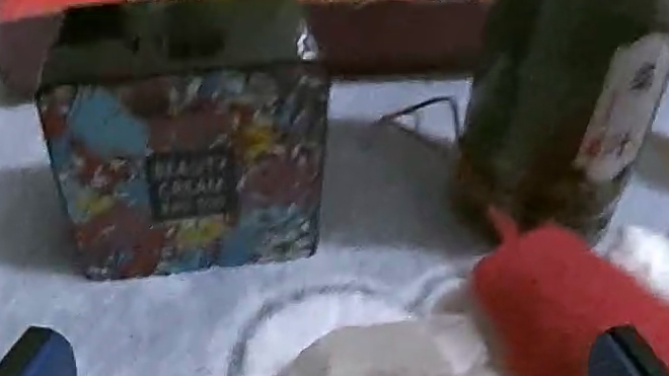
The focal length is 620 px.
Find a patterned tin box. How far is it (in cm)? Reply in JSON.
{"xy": [183, 116], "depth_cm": 14.0}
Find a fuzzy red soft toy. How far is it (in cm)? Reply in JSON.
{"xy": [543, 290], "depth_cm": 14.1}
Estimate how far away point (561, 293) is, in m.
0.14
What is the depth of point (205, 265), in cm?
17.0
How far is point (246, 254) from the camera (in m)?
0.17
